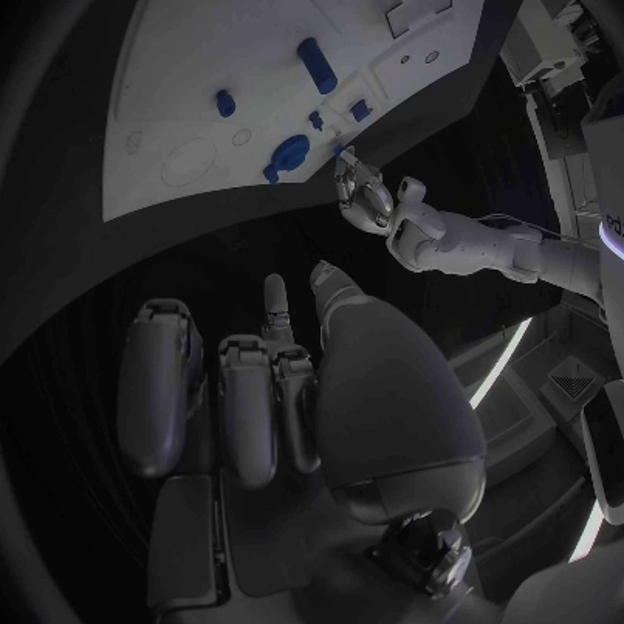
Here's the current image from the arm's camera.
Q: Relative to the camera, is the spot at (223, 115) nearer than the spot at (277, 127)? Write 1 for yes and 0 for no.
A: 1
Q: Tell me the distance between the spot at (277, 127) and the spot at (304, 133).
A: Roughly 6.0 cm.
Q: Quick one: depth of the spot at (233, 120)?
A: It's about 15.1 cm away.
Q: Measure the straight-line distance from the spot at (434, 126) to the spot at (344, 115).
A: The distance is about 44.8 cm.
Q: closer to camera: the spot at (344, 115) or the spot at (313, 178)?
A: The spot at (344, 115) is the nearer one.
